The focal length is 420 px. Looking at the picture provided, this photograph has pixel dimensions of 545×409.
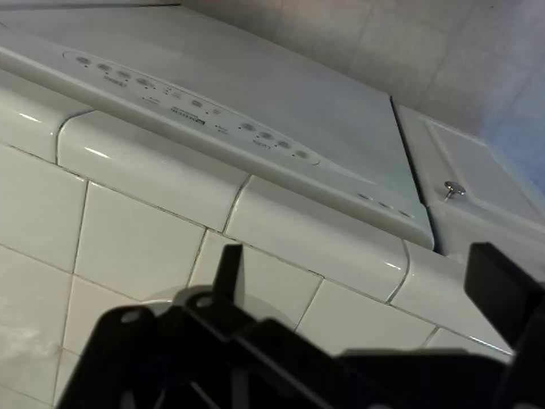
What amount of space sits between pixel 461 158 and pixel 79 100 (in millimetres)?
590

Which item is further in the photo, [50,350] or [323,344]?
[50,350]

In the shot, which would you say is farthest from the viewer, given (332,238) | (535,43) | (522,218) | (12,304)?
(535,43)

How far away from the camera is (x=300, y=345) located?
9.0cm

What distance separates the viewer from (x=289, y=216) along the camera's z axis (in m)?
0.350

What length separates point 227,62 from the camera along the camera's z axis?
71.2 cm

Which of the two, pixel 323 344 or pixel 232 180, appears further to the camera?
pixel 323 344

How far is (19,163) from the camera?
374mm

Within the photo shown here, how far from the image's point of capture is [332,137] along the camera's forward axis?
0.546 m

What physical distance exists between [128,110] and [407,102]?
2.555 feet

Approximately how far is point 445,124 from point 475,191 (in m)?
0.423

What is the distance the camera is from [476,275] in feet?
0.498

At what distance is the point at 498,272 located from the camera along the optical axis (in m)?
0.136

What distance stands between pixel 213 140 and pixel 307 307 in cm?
18.0

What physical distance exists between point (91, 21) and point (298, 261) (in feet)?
1.653

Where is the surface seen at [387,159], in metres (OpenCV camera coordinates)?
(0.152, -0.059, 0.549)

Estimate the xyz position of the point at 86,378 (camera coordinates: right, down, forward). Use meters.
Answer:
(-0.039, 0.036, 0.087)

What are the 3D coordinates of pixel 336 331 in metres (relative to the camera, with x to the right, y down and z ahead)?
(0.061, 0.121, 0.394)

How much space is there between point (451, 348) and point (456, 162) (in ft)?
1.244

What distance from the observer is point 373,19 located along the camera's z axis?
0.941m

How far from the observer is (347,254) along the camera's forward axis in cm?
35.1

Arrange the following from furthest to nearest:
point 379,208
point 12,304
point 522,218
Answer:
point 522,218 → point 12,304 → point 379,208

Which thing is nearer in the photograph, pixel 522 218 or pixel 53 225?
pixel 53 225
